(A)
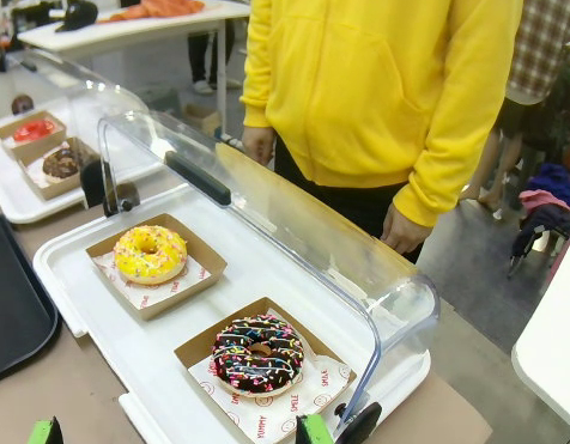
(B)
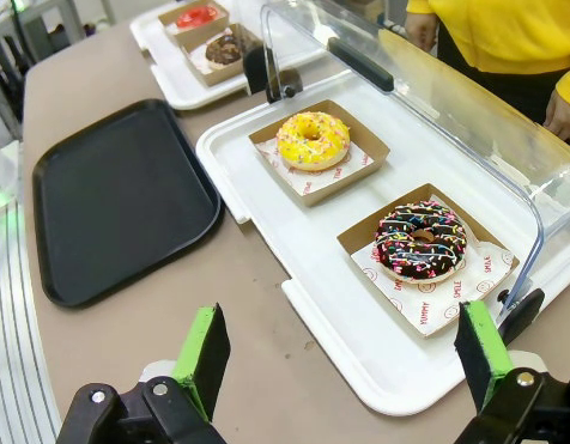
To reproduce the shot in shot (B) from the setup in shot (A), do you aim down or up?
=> down
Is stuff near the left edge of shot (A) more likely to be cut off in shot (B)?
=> no
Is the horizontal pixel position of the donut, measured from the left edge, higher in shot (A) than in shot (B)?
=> no
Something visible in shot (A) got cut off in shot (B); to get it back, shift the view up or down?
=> up
